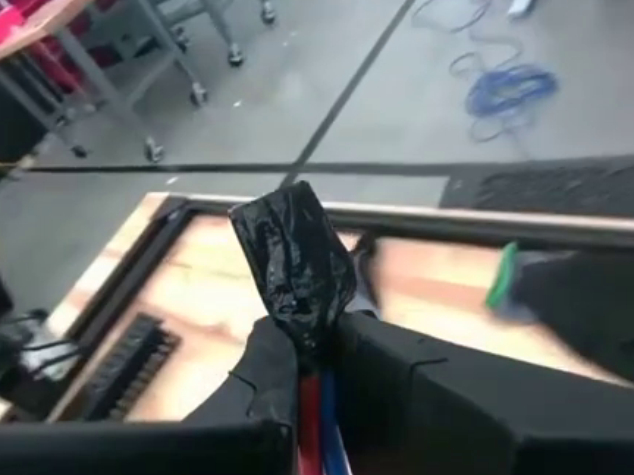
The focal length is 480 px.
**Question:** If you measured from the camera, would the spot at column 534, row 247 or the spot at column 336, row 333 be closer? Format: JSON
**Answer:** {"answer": "spot at column 336, row 333"}

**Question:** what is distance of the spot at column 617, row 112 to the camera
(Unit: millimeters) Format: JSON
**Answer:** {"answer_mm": 1743}

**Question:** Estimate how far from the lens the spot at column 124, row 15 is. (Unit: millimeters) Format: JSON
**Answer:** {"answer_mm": 3391}

